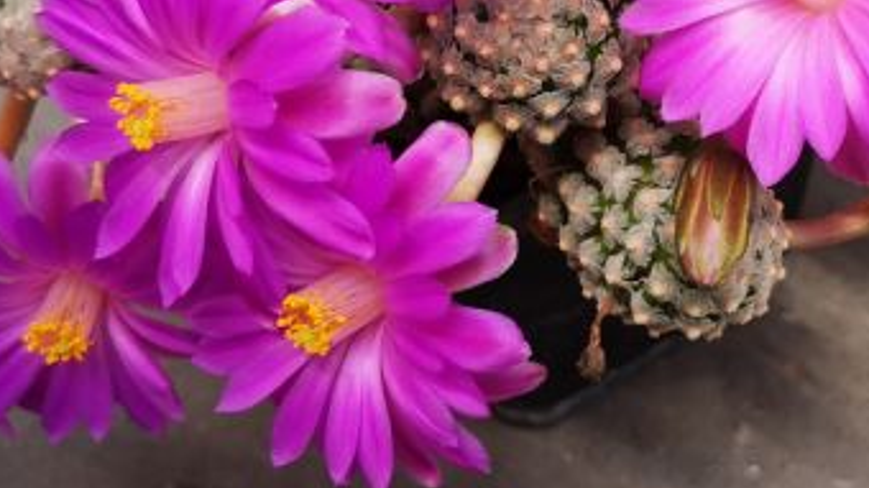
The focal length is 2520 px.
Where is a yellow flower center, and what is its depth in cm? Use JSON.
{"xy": [169, 108], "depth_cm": 24.8}
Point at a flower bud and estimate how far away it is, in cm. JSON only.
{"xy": [714, 213], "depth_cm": 26.2}
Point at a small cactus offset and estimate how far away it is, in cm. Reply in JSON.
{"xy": [645, 233], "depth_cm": 26.8}
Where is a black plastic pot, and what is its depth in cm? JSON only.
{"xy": [571, 310], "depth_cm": 32.1}
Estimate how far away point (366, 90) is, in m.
0.248
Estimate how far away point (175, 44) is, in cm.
25.1
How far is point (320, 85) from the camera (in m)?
0.250
